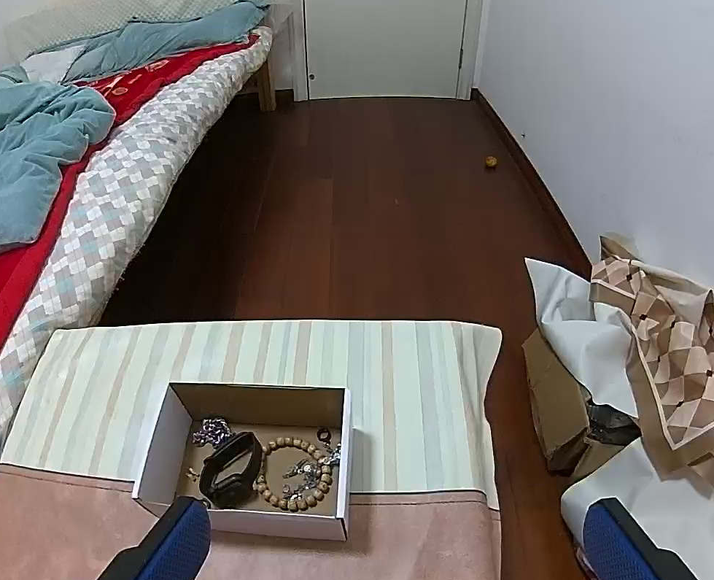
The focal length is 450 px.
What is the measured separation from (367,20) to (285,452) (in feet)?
7.209

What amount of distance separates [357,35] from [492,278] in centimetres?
156.1

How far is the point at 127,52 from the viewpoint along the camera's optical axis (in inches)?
62.84

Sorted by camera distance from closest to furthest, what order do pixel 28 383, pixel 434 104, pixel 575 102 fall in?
pixel 28 383, pixel 575 102, pixel 434 104

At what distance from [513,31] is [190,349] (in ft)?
6.003

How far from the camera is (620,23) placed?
86.3 cm

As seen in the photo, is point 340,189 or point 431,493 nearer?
point 431,493

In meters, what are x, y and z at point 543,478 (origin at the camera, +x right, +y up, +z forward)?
(0.384, -0.379, 0.808)

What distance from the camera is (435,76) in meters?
2.217

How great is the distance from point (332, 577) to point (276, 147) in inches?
71.13

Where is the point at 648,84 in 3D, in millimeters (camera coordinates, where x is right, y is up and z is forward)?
(643, 513, 803)

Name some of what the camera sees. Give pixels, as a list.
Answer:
- bead bracelet (297, 468)
- silver chain (210, 432)
- black band (232, 468)

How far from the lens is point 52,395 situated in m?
0.473

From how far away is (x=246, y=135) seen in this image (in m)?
2.000

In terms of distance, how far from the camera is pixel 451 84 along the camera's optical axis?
7.368ft

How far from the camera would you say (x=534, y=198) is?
5.145 ft

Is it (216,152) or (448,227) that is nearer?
(448,227)

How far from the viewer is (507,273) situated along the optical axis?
1.262 m
